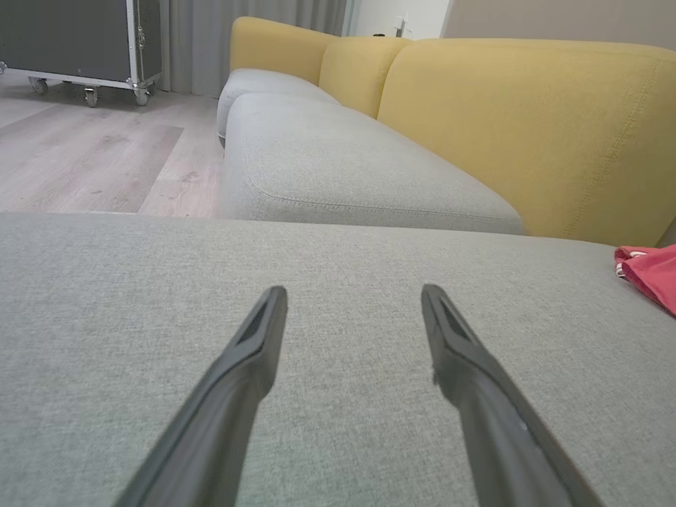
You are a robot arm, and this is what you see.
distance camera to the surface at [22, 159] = 126 cm
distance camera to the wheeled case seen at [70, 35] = 189 cm
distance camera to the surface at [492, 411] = 6 cm
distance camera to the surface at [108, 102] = 226 cm
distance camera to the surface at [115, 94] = 239 cm
